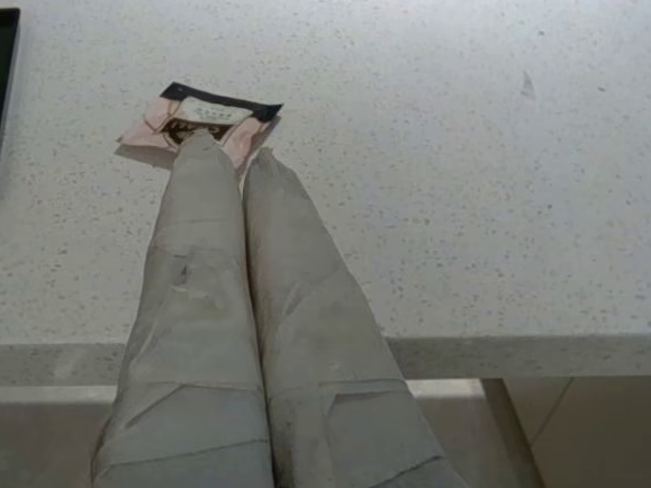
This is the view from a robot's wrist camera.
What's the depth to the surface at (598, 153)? 531 millimeters.
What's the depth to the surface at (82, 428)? 1230 millimeters.
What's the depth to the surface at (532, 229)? 468 millimeters.
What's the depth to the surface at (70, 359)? 365 millimeters.
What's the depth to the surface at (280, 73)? 554 millimeters.
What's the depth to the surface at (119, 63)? 539 millimeters.
